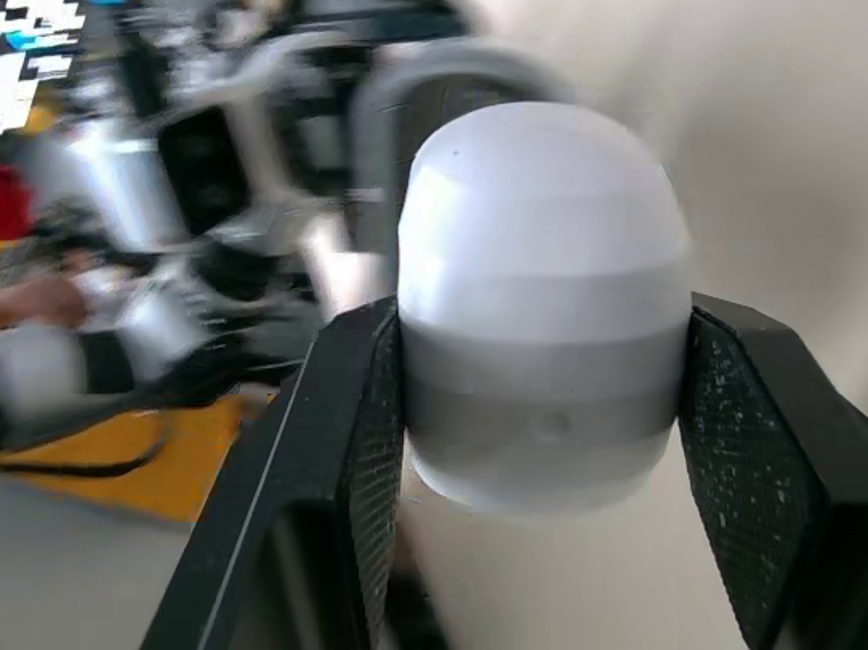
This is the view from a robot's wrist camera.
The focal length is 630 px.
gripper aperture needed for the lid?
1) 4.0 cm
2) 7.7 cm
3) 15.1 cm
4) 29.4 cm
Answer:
1) 4.0 cm
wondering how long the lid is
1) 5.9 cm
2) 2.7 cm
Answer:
1) 5.9 cm
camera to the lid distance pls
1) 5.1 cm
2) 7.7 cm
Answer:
2) 7.7 cm
